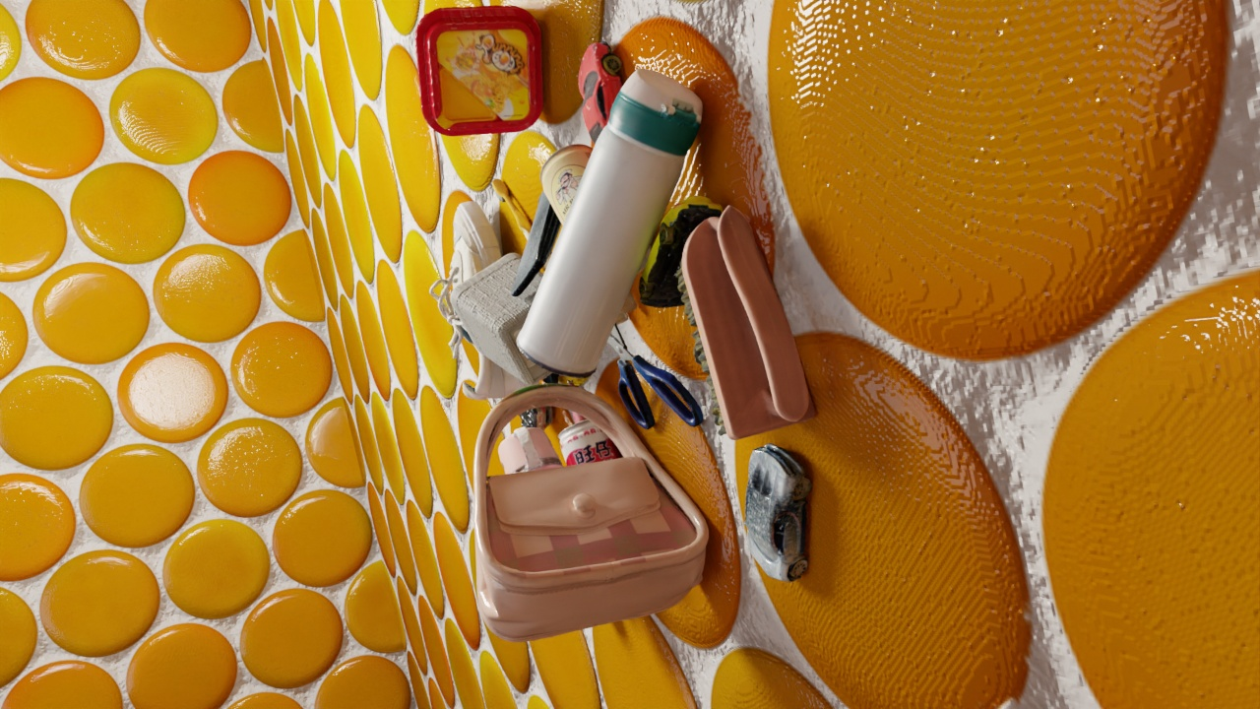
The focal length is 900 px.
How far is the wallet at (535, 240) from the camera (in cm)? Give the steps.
Edge pixels: (546, 195), (513, 296)
Physical size across the view ≈ 9.9 cm
Apparent size = √((546 − 513)² + (296 − 195)²) = 106 px
Distance = focal length × physical size ÷ apparent size = 900 × 9.9 ÷ 106 = 84.1 cm
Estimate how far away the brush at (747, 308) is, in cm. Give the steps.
Edge pixels: (710, 217), (771, 431)
Physical size across the view ≈ 14.4 cm
Apparent size = √((771 − 710)² + (431 − 217)²) = 223 px
Distance = focal length × physical size ÷ apparent size = 900 × 14.4 ÷ 223 = 58.1 cm
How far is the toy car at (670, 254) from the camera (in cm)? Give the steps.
Edge pixels: (699, 196), (653, 307)
Physical size across the view ≈ 8.7 cm
Apparent size = √((699 − 653)² + (307 − 196)²) = 120 px
Distance = focal length × physical size ÷ apparent size = 900 × 8.7 ÷ 120 = 65.2 cm
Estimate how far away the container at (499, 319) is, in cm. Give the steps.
Edge pixels: (480, 271), (546, 376)
Physical size across the view ≈ 12.5 cm
Apparent size = √((546 − 480)² + (376 − 271)²) = 124 px
Distance = focal length × physical size ÷ apparent size = 900 × 12.5 ÷ 124 = 90.7 cm
